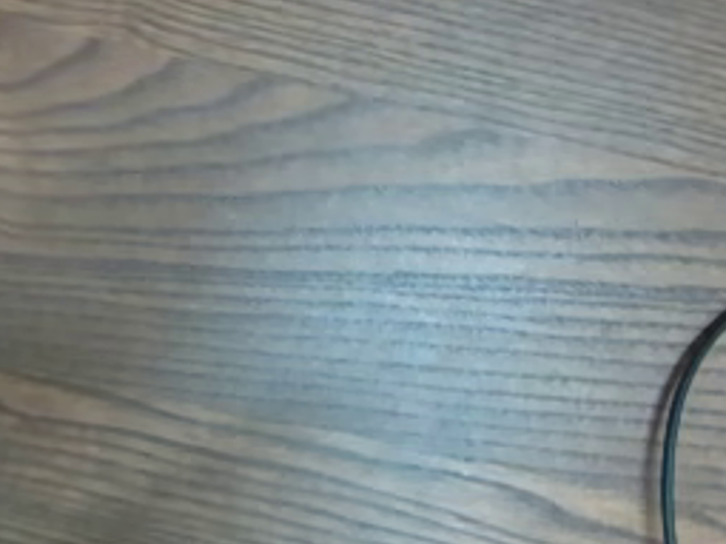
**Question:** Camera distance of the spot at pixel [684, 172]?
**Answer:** ~35.5 centimeters

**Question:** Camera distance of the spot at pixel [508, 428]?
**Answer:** ~33.5 centimeters

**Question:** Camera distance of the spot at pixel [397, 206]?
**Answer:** ~33.6 centimeters

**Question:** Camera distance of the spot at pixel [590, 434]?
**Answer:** ~34.0 centimeters

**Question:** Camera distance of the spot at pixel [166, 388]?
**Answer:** ~31.6 centimeters

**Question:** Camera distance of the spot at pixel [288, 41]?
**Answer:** ~33.5 centimeters

